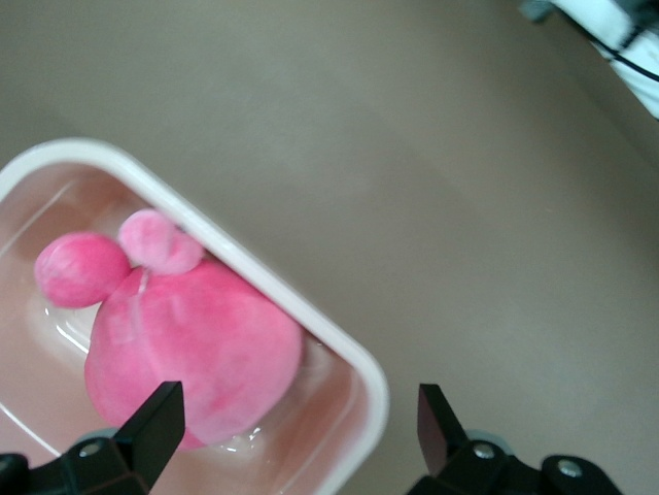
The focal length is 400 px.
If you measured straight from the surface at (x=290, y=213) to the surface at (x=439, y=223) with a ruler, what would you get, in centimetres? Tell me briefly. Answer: The estimated distance from the surface at (x=439, y=223) to the surface at (x=290, y=213) is 17 centimetres.
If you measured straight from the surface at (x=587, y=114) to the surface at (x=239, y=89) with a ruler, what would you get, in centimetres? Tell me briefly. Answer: The estimated distance from the surface at (x=239, y=89) to the surface at (x=587, y=114) is 40 centimetres.
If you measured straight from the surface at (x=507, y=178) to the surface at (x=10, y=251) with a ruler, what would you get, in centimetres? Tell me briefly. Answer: The estimated distance from the surface at (x=10, y=251) to the surface at (x=507, y=178) is 50 centimetres.
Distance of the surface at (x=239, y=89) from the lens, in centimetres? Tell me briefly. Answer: The range from the camera to the surface at (x=239, y=89) is 42 centimetres.
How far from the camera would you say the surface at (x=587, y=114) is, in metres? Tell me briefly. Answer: The surface at (x=587, y=114) sits 0.46 metres from the camera.
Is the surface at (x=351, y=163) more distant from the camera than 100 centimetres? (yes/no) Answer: no
